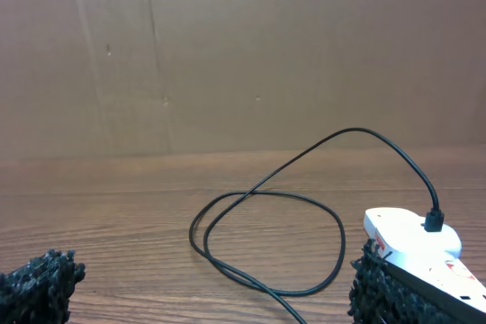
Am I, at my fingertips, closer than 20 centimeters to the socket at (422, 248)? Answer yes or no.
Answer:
no
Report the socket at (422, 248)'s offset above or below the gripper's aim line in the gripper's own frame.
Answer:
11.6 centimeters down
